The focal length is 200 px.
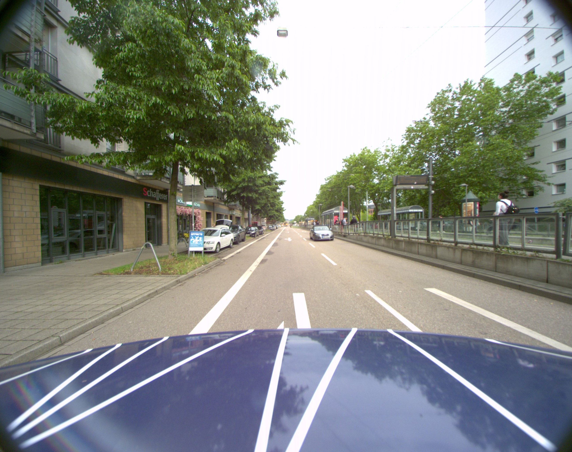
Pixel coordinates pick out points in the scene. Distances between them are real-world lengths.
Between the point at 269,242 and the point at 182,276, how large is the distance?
12627 mm

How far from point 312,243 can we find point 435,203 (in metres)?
34.1

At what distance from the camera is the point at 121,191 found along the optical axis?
10689mm

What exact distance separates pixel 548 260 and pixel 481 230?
1.64 meters

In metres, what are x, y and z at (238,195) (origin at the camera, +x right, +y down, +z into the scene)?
(-5.75, -3.94, 23.95)

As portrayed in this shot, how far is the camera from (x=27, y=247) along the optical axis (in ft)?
22.7

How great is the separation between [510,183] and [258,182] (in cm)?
3207

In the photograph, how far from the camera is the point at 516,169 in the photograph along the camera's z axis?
24390mm

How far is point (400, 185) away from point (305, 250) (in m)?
6.36

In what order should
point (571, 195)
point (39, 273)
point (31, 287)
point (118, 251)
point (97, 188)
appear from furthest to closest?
point (571, 195)
point (118, 251)
point (97, 188)
point (39, 273)
point (31, 287)

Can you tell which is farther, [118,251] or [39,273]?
[118,251]

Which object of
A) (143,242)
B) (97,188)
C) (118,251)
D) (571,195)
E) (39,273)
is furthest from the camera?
(571,195)

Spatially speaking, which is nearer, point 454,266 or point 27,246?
point 454,266

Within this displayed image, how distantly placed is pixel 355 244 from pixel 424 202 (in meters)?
33.0

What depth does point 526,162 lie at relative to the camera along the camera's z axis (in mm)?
28859

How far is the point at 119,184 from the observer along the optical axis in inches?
416

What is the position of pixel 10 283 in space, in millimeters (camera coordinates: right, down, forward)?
(-7864, 1555, 5705)

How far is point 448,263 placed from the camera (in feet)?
21.4

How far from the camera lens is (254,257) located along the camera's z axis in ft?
34.9

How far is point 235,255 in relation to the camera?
38.3 ft

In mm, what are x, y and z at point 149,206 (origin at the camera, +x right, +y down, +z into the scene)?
(-9324, -1459, 13593)

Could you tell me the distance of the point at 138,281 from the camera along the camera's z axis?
19.6 ft

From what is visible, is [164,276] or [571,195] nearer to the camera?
[164,276]
